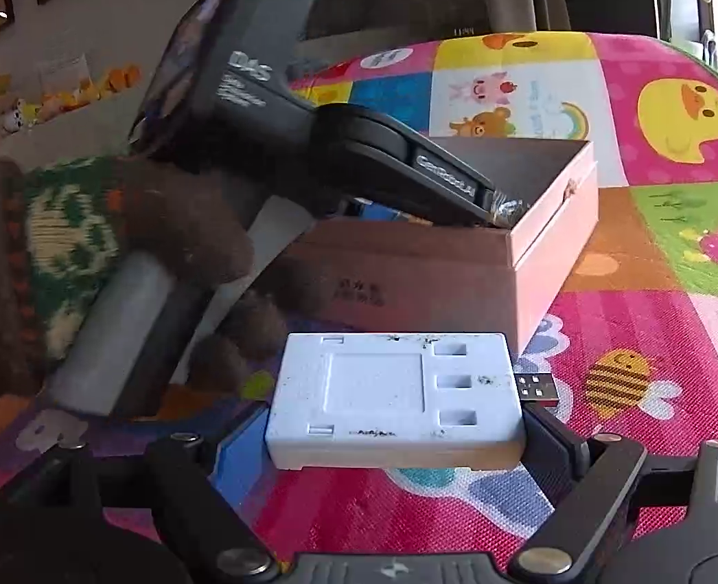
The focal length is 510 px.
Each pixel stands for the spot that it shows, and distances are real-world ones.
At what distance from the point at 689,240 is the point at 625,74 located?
27.0 centimetres

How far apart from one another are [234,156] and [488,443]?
12.9 centimetres

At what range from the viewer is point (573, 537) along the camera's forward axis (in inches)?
2.31

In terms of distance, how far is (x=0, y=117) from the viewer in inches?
67.19

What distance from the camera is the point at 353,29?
1245 millimetres

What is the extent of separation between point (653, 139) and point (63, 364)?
536 millimetres

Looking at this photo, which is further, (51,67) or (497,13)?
(51,67)

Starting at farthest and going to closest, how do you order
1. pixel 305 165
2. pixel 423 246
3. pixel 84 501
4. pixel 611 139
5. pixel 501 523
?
pixel 611 139 → pixel 423 246 → pixel 305 165 → pixel 501 523 → pixel 84 501

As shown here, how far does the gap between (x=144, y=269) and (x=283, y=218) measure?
0.200 feet

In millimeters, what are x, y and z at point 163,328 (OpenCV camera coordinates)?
(-69, 13, 172)

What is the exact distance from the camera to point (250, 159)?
0.178 m

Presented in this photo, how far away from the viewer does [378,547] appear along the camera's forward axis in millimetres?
166

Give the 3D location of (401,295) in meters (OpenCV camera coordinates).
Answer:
(0.020, 0.001, 0.237)

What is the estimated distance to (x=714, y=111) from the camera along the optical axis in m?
0.438

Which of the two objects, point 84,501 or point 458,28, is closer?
point 84,501

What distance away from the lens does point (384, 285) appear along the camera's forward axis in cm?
23.8

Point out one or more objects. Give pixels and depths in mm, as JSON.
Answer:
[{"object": "white adapter", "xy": [394, 400], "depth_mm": 125}]

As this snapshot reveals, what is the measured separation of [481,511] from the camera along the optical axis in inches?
6.69
